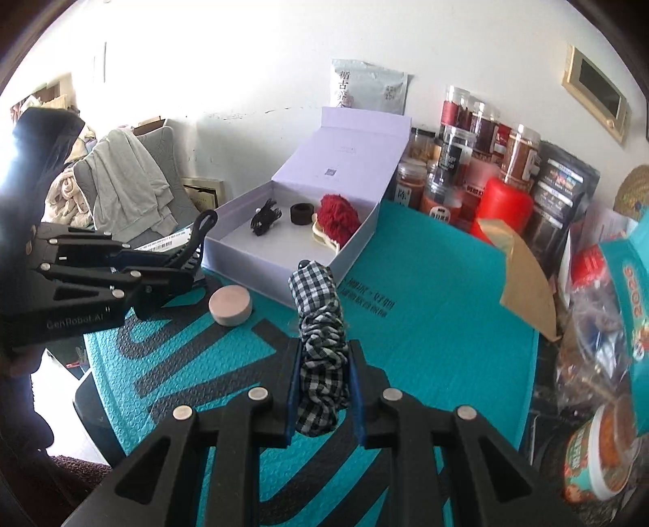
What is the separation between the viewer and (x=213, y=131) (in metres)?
0.766

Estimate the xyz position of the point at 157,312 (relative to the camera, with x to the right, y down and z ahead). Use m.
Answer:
(-0.222, 0.043, 0.279)

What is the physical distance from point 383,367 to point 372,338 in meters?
0.038

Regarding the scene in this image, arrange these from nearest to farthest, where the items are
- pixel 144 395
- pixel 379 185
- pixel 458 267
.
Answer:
pixel 144 395
pixel 458 267
pixel 379 185

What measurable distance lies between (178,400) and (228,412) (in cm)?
19.5

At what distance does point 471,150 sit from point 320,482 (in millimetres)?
525

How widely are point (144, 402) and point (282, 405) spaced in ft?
0.739

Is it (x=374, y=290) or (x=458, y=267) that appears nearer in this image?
(x=374, y=290)

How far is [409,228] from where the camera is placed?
42.9 cm

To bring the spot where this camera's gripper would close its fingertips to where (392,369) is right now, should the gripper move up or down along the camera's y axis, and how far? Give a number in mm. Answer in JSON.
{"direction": "down", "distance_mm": 57}

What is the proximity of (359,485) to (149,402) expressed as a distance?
218mm

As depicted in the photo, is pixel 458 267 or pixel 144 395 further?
pixel 458 267

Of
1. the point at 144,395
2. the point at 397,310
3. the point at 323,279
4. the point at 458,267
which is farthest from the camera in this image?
the point at 458,267

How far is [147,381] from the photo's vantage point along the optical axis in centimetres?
20.6

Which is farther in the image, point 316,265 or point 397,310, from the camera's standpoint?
point 397,310

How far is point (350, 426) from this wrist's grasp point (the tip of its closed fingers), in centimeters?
12.1

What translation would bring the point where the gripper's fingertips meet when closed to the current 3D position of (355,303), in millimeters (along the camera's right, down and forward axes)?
(39, -7, 183)

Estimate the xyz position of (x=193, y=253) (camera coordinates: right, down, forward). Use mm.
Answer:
(-98, -21, 171)

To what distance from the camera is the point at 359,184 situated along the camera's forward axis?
42.7 cm

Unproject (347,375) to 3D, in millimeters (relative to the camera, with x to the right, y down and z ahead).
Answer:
(11, 41, 102)

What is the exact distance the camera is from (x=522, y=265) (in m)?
0.268

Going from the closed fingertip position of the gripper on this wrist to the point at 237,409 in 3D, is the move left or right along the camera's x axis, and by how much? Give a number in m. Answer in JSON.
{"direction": "left", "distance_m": 0.027}

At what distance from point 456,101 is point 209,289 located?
0.626m

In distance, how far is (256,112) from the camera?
2.161 feet

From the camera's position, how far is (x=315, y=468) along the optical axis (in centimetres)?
16.5

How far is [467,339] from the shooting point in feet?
0.893

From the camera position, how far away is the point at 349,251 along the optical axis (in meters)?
0.326
